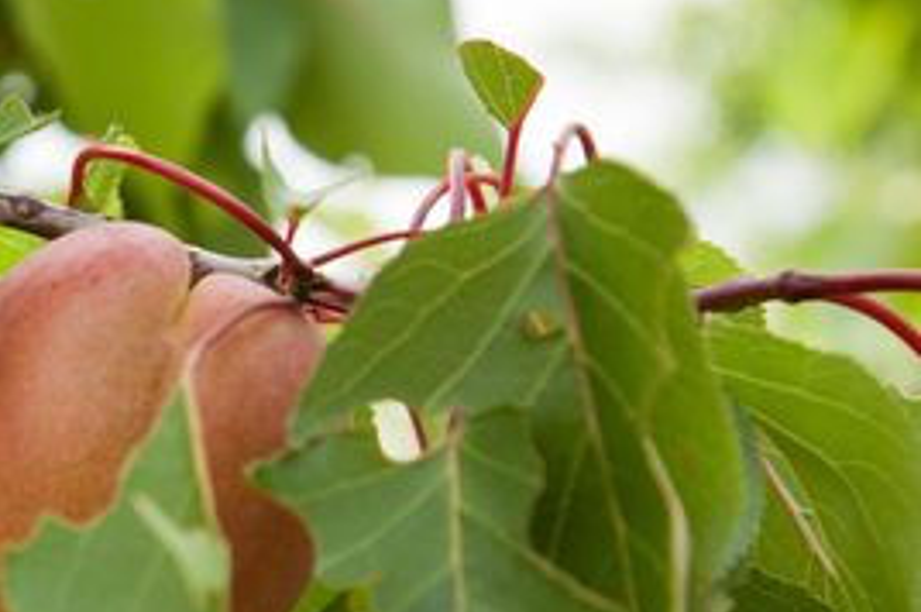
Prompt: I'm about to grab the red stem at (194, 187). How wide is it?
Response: roughly 0.2 centimeters

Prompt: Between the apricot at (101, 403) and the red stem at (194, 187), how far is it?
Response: roughly 3.5 centimeters

